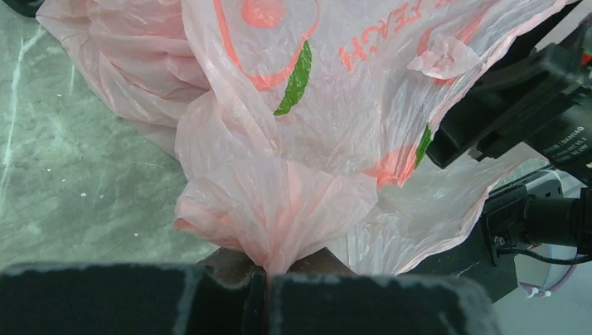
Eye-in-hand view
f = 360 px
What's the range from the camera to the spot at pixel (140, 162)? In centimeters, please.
It's 26.1 cm away.
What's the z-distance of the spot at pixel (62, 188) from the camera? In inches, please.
It's roughly 9.3 in from the lens.
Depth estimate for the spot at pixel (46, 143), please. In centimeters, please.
It's 23.4 cm away.
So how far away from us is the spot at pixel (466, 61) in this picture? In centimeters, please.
18.7 cm from the camera.
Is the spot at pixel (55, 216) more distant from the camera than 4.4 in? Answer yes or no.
Yes.
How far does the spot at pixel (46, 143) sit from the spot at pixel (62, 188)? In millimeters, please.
About 31 mm, straight-line.
